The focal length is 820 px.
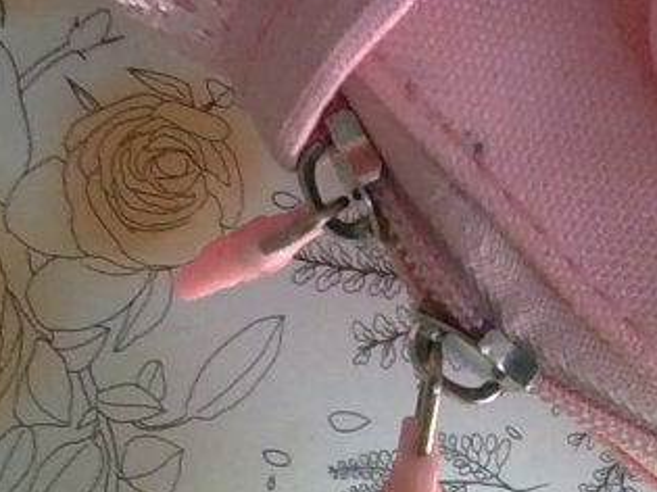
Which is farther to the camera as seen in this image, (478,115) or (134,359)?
(134,359)

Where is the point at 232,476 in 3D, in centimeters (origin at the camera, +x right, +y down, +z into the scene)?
(-1.5, 3.5, 12.3)

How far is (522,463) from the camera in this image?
142 millimetres

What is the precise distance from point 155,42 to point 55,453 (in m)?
0.062

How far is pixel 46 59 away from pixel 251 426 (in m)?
0.061

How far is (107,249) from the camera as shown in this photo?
0.392ft

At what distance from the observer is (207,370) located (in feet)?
0.404

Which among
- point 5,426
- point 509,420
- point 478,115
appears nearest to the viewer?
point 478,115

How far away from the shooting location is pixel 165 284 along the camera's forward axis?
122 mm

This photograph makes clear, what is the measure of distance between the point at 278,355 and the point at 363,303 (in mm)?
17

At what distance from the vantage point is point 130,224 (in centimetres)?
12.1

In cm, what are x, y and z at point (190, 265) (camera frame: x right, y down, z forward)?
(-2.0, 0.3, 12.1)

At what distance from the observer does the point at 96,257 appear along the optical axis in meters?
0.119

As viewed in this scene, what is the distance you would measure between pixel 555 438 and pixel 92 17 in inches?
4.13

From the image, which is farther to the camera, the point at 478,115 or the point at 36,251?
the point at 36,251

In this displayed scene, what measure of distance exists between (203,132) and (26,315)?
37mm

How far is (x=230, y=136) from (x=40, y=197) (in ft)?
0.097

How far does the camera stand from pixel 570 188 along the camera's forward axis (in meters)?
0.073

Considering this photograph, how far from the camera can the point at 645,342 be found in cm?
7.3

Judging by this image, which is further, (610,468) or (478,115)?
(610,468)

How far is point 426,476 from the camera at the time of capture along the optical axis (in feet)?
0.283

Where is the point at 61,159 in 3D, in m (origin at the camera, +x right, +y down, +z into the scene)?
(-0.038, -0.012, 0.118)

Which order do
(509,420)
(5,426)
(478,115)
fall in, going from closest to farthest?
(478,115) < (5,426) < (509,420)
